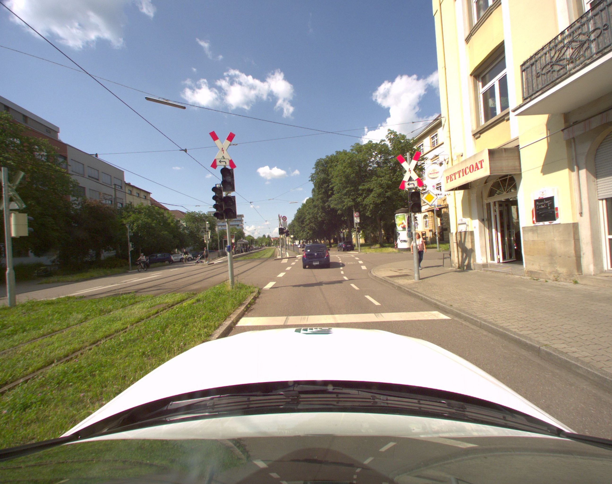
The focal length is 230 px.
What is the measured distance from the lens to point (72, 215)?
2197 centimetres

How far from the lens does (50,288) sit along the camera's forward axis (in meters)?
13.3

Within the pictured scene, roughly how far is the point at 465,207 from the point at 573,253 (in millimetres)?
3902

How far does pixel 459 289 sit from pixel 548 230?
9.01ft

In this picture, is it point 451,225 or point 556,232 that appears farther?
point 451,225

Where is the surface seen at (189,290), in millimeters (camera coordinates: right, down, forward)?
(-4431, 1790, 8422)

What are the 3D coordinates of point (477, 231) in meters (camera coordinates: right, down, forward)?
(6.36, -0.35, 8.72)

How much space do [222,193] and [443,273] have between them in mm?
8478

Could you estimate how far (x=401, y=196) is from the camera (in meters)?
28.1

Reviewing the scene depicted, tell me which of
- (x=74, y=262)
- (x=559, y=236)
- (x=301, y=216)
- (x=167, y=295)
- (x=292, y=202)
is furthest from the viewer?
(x=301, y=216)

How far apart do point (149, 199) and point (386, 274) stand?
7241 cm

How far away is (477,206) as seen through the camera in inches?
340

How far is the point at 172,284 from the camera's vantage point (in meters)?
10.2

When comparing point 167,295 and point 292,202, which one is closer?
point 167,295

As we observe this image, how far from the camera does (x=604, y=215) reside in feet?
17.3

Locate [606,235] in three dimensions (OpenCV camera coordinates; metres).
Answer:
(6.76, -0.12, 5.23)

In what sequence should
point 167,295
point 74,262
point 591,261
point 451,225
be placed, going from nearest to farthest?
point 591,261
point 167,295
point 451,225
point 74,262

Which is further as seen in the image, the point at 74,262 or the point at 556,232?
the point at 74,262

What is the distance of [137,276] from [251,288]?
44.8ft

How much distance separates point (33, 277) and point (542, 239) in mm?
33517

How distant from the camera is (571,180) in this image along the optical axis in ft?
18.3

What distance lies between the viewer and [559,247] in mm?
5809

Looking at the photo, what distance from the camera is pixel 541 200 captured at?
20.4 feet
